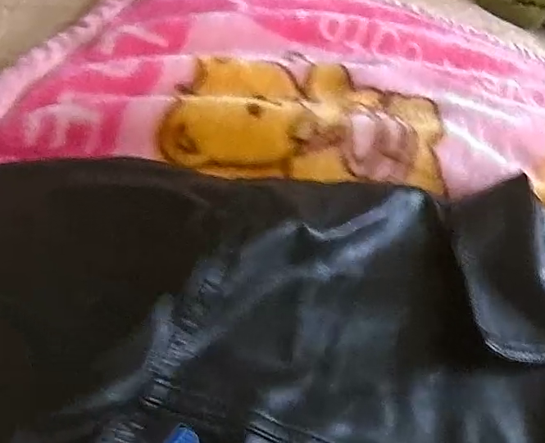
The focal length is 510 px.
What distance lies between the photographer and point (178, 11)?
42.1 cm

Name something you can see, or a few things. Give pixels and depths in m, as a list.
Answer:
- pink cartoon blanket (320, 39): 0.431 m

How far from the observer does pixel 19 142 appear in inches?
11.43

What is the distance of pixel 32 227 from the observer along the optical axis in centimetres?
22.2

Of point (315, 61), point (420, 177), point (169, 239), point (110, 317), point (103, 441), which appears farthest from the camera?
point (315, 61)

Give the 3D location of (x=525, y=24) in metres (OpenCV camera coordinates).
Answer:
(0.375, -0.326, 0.687)

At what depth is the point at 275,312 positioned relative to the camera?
8.67 inches

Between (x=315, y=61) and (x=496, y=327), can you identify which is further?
(x=315, y=61)

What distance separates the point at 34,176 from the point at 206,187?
0.311ft

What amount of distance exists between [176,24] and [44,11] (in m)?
0.174

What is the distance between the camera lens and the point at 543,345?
228 millimetres

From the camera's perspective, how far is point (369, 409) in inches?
8.03

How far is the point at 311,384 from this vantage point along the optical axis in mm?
205

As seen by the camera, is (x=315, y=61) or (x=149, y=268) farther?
(x=315, y=61)

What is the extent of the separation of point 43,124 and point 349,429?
25.5 cm

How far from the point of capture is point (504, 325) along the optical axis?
0.757ft

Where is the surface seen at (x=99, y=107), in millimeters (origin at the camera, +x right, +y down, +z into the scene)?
(-115, -75, 312)

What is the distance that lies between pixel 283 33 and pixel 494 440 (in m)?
0.359
